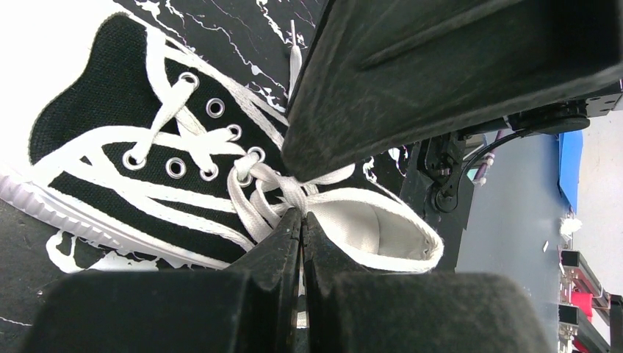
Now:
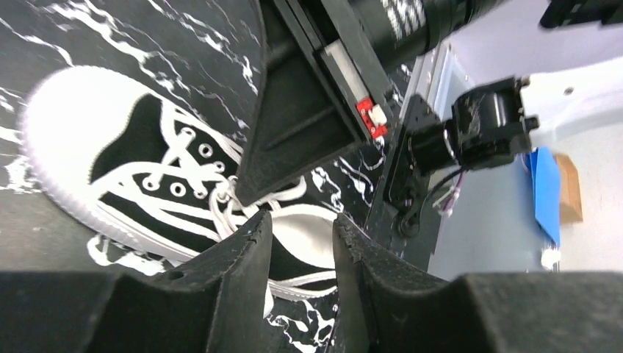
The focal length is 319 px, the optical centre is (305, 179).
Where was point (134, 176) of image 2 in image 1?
[106, 148]
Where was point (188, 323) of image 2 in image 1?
on the gripper
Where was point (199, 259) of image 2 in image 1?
on the gripper
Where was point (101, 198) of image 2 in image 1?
[53, 184]
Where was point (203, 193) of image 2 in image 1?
[213, 173]
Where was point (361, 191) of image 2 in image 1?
[395, 159]
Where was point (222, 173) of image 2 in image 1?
[238, 142]
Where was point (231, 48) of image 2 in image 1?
out of view
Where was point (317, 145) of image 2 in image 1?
moved
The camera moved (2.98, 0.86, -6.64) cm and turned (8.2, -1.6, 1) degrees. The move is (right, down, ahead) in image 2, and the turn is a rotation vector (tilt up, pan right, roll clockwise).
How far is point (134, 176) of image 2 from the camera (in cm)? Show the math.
Same point in image 1: (106, 148)
Lens distortion: small
With the camera's turn undone = (106, 148) rotated by (-8.2, 1.6, -1) degrees = (119, 197)
Disparity in y = 197 - 176 = 21 px
Pixels from centre = 197 - 179 = 18 px
Depth = (focal length * move down - pixels from centre * move ahead) / disparity = (319 * 0.86 - 18 * (-6.64)) / 21 = (274.34 - (-119.52)) / 21 = 393.86 / 21 = 18.8 cm
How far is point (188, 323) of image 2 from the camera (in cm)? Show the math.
Same point in image 1: it moves with the camera, so can't triangulate
Depth ~ 5.1 cm
